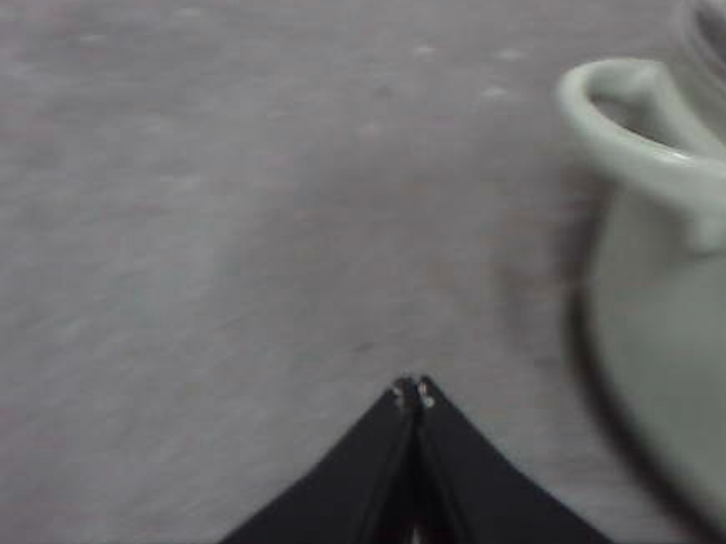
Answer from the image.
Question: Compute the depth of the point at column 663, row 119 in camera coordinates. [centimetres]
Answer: 21.6 centimetres

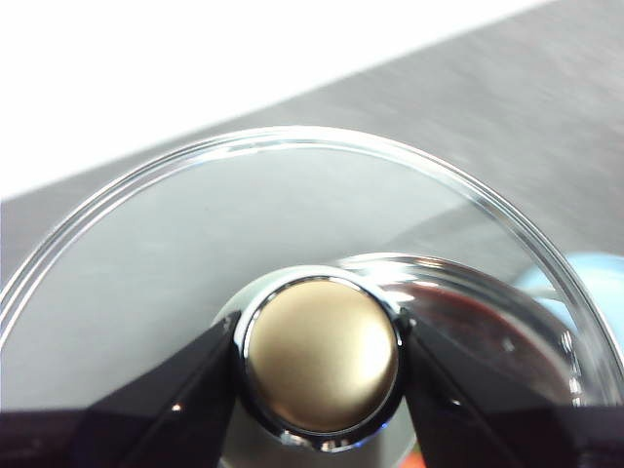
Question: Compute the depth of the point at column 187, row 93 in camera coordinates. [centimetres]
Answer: 63.3 centimetres

